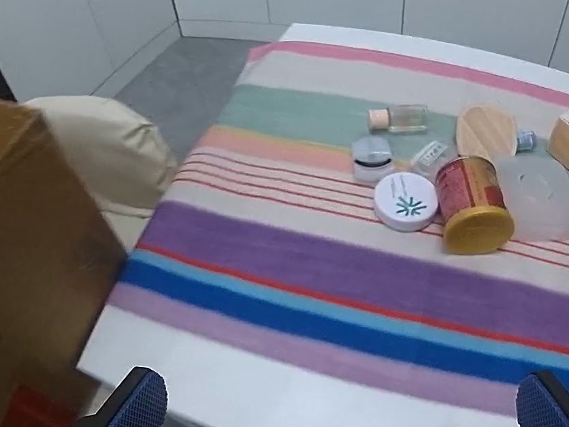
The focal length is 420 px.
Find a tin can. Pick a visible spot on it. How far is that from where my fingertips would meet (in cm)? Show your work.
Where the fingertips would meet: pixel (340, 361), depth ≈ 13.1 cm
Tin can: pixel (478, 218), depth ≈ 29.8 cm
Forward = object depth − fingertip depth = 29.8 − 13.1 = 16.7 cm
Right of the fingertips ≈ 10.2 cm
Down from the fingertips ≈ -6.0 cm
Straight-line distance = √(forward² + right² + down²) = √(16.7² + 10.2² + (-6.0)²) = 20.5 cm
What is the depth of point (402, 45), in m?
0.518
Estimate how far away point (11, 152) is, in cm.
18.3
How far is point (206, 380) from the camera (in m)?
0.283
